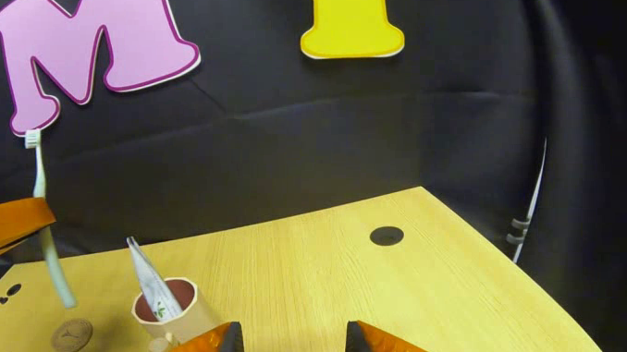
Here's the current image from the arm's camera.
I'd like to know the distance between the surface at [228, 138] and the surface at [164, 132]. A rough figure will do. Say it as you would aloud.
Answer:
eleven centimetres
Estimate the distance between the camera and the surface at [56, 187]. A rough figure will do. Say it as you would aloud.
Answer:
forty-one centimetres
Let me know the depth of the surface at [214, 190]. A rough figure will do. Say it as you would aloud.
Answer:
fifty-one centimetres
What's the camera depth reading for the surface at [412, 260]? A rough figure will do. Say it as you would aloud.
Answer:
forty centimetres
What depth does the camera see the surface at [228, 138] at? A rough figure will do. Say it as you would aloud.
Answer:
forty-six centimetres
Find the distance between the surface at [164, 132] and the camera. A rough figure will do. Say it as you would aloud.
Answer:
forty-three centimetres
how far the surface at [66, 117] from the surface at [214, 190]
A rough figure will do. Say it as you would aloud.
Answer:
thirty-one centimetres
